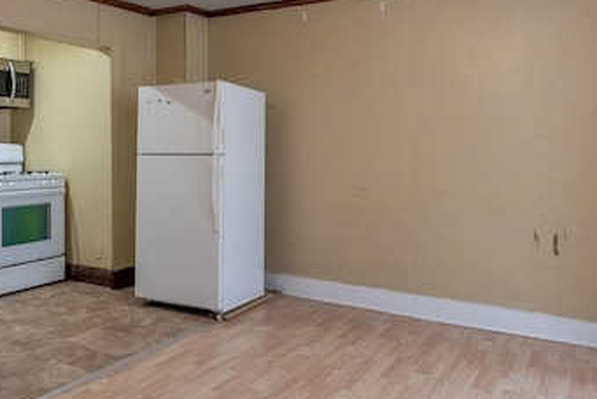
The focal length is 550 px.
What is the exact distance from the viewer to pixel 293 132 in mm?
4538

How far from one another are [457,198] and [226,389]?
2.10 meters

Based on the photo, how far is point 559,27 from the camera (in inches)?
144

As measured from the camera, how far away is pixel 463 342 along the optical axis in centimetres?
375

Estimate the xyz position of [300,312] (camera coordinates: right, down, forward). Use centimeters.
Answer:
(-1, 81, 419)

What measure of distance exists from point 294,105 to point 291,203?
80 centimetres

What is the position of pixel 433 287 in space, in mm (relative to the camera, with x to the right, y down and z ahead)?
(911, 599, 4153)

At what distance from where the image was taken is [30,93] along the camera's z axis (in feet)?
16.1

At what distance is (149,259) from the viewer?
4.08 m

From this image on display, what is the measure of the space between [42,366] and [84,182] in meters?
2.13

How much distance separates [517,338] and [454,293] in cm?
45

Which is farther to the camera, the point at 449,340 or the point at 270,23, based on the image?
the point at 270,23

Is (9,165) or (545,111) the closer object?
(545,111)

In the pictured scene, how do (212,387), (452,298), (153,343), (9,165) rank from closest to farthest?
(212,387)
(153,343)
(452,298)
(9,165)

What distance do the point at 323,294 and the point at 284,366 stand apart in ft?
4.50

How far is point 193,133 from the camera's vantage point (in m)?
3.86

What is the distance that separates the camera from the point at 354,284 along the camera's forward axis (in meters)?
4.40

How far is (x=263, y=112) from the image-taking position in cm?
437

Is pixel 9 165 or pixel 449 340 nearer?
pixel 449 340

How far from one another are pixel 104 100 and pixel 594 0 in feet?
11.7

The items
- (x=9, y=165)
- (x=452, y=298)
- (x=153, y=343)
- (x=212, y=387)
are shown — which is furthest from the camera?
(x=9, y=165)

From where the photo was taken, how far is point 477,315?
4048 millimetres

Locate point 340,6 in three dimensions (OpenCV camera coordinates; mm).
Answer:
(317, -1506, 4251)
